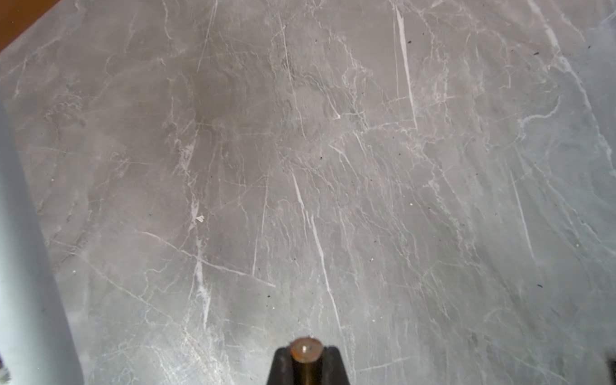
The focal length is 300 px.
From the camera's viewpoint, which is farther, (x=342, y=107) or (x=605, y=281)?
(x=342, y=107)

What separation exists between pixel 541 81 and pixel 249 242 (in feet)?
0.920

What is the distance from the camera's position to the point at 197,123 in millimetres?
313

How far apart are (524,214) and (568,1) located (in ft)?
0.670

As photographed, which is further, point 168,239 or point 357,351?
point 168,239

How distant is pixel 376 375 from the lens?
211 mm

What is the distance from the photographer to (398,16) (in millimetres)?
306

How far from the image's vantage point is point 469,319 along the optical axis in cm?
21.0

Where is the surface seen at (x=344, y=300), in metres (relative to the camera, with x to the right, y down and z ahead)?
(0.028, 0.076, 0.230)

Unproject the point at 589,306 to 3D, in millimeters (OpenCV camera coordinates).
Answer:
(187, 71, 198)

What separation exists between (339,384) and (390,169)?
201 millimetres

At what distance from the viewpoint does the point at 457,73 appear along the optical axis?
10.71 inches

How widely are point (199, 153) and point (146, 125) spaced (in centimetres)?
7.5

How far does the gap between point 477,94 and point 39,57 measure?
52.0 centimetres

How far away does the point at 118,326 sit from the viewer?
261 millimetres

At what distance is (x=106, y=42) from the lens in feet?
1.258

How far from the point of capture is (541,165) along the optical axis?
0.232 metres

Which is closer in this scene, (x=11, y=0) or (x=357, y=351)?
(x=357, y=351)

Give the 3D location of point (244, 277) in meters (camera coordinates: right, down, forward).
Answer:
(-0.052, 0.065, 0.252)

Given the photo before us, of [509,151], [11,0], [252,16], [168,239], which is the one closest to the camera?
[509,151]

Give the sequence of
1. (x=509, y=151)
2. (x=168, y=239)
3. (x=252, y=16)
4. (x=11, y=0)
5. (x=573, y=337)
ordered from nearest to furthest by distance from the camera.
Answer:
1. (x=573, y=337)
2. (x=509, y=151)
3. (x=168, y=239)
4. (x=252, y=16)
5. (x=11, y=0)

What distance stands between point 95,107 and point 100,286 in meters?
0.192

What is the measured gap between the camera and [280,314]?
237 millimetres
